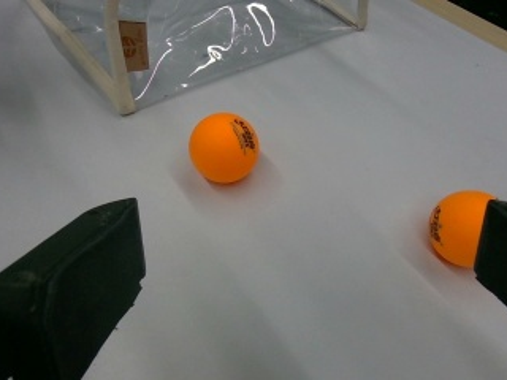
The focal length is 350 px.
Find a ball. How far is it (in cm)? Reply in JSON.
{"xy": [222, 140], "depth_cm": 18.3}
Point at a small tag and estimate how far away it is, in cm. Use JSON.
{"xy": [132, 29], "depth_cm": 22.0}
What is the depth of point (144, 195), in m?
0.200
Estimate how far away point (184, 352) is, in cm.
15.1
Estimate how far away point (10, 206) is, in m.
0.188
